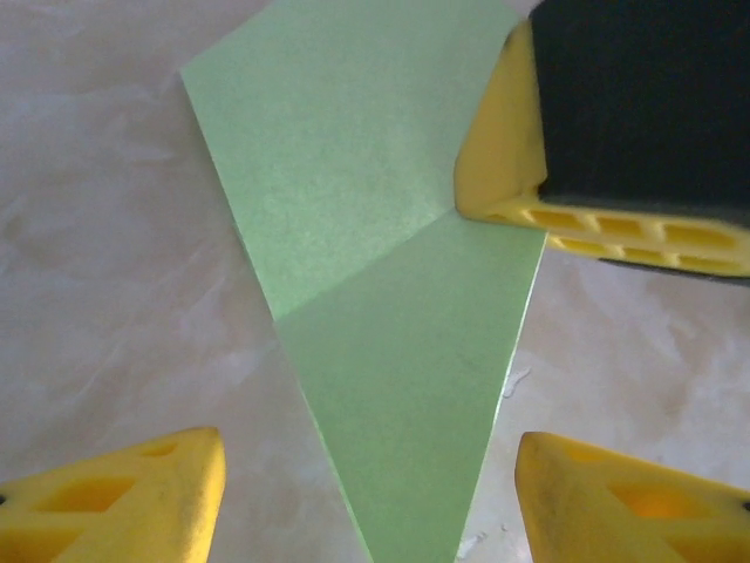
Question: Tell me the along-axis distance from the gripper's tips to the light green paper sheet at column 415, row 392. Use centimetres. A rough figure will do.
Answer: 2 centimetres

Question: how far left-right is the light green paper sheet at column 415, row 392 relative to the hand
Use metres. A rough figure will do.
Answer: right by 0.01 metres

